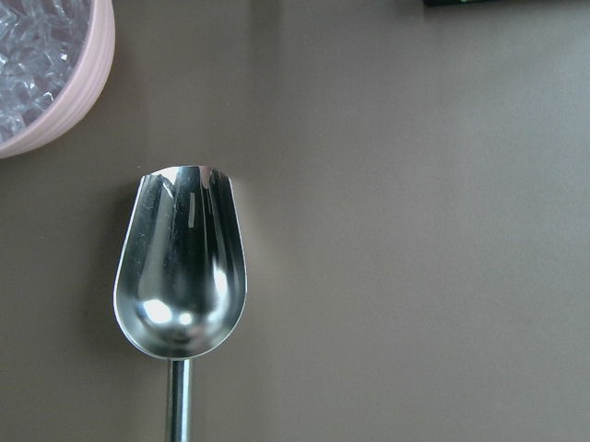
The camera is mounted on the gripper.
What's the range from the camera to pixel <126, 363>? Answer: approx. 35.2 centimeters
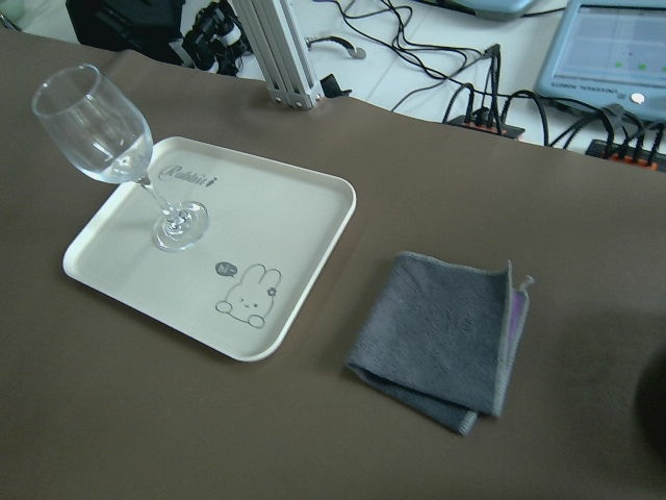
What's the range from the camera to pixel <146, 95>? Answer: approx. 73.2 centimeters
